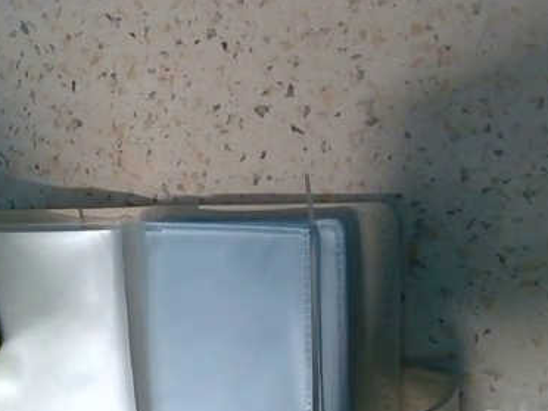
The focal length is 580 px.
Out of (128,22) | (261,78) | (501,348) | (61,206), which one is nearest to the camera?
(501,348)

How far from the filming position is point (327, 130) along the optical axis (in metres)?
0.149

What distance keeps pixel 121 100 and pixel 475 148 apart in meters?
0.109

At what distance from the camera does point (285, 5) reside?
0.153 m

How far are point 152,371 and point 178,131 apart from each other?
72 millimetres

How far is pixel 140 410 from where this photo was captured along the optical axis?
176 millimetres

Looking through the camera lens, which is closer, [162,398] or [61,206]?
[162,398]

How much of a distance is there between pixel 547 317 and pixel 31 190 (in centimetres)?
17.2

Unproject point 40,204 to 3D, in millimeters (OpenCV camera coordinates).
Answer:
(-81, 0, 207)

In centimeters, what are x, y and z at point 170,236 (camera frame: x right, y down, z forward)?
(-2.9, 0.9, 16.7)

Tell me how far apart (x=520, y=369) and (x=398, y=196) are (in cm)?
5.0

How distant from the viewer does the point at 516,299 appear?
12.7 centimetres

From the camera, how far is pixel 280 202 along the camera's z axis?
15.7 centimetres

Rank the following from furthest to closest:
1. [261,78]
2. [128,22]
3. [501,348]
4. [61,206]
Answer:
[61,206], [128,22], [261,78], [501,348]

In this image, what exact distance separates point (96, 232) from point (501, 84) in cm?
12.3

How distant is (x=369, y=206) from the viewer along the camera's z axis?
0.142 metres

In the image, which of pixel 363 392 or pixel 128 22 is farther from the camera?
pixel 128 22

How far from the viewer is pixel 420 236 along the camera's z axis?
138mm

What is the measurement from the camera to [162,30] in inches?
6.86

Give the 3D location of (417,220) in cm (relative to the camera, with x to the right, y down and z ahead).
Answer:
(3.5, 0.4, 13.8)

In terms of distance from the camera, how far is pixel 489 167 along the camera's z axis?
12.9cm

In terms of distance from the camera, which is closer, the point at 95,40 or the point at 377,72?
the point at 377,72

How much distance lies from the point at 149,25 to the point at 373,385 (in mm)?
120
